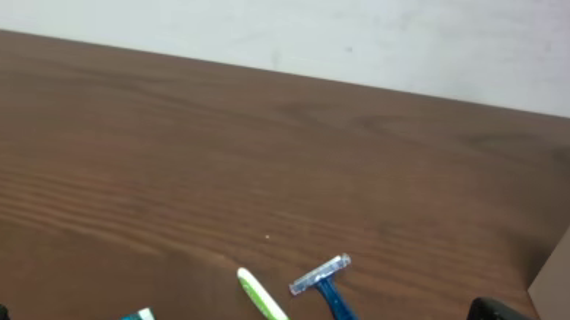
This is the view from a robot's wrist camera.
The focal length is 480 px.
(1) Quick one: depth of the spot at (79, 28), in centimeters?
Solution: 60.5 centimeters.
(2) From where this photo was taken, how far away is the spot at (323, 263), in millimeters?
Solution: Close to 345 millimeters.
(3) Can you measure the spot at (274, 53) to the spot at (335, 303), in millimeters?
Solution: I get 375 millimeters.
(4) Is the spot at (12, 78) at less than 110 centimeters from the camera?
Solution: Yes.
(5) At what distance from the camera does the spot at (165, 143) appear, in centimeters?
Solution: Its depth is about 44.0 centimeters.
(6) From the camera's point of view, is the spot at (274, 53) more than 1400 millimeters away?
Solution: No.
